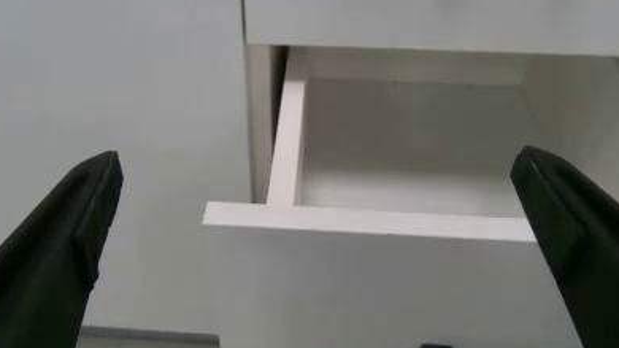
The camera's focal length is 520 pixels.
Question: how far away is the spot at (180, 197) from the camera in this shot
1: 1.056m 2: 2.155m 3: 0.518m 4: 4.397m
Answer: 3

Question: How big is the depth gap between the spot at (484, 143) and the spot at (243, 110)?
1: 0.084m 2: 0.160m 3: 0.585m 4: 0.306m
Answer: 2

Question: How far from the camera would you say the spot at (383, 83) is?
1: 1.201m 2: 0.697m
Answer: 2

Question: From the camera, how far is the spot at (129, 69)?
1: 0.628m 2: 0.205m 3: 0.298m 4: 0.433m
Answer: 4

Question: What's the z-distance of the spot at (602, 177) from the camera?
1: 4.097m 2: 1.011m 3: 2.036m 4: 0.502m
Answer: 4

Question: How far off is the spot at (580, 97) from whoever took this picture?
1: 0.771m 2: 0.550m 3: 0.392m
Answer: 2

